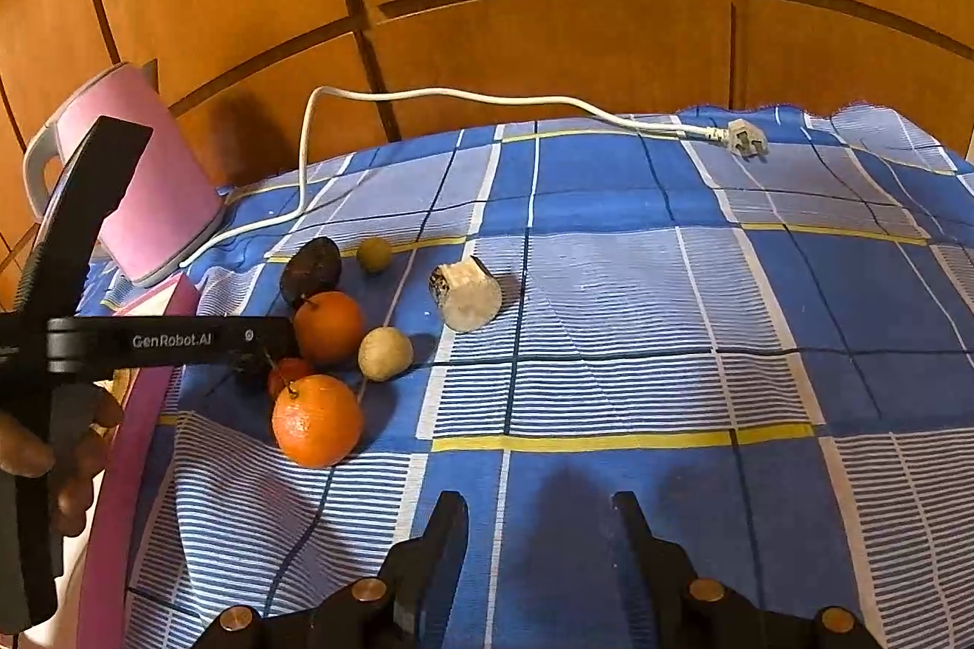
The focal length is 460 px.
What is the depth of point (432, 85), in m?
0.396
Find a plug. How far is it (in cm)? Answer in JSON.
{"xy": [750, 146], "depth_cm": 31.6}
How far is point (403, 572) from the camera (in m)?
0.081
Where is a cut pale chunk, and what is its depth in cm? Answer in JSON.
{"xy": [465, 296], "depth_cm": 21.3}
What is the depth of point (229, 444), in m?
0.181
